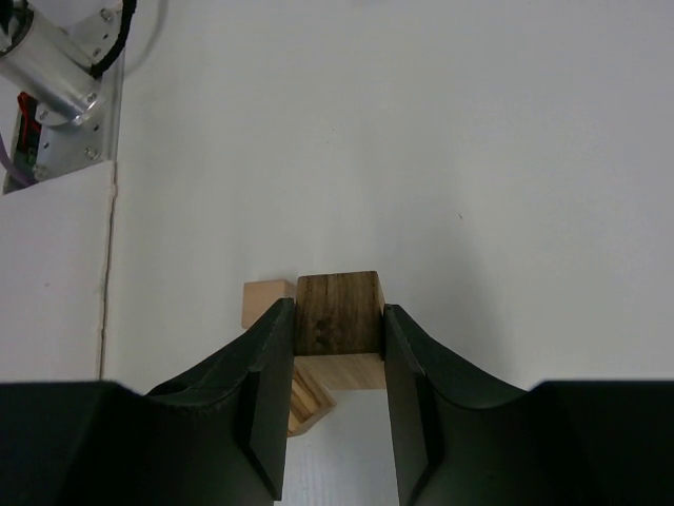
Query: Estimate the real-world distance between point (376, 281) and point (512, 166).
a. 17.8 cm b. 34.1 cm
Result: a
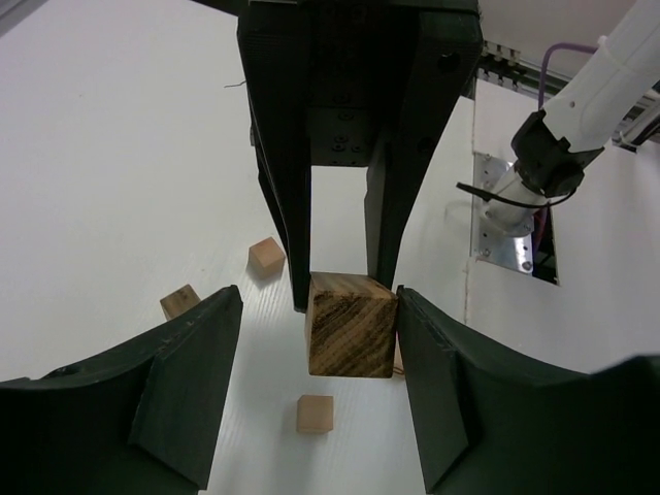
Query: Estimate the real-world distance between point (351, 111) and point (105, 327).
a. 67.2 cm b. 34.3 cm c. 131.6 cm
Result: b
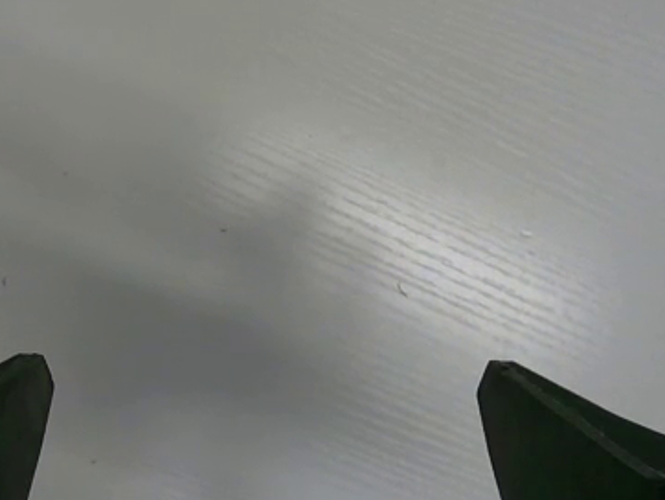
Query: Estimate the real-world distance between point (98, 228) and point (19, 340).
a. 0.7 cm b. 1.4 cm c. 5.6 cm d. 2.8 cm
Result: c
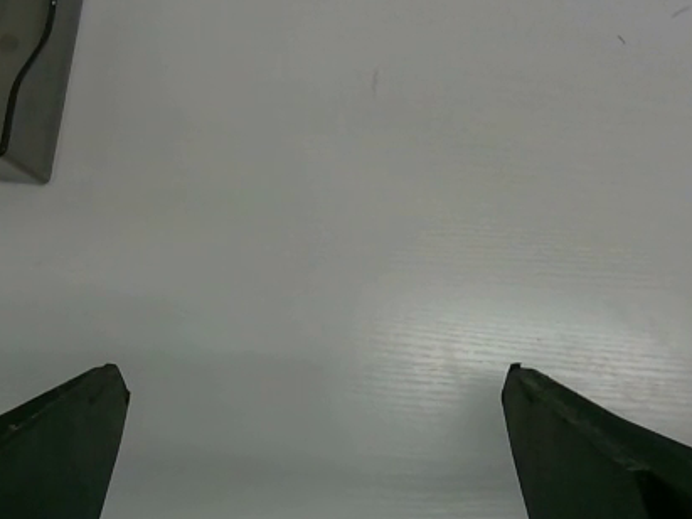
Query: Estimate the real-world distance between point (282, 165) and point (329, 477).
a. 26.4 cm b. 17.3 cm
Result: b
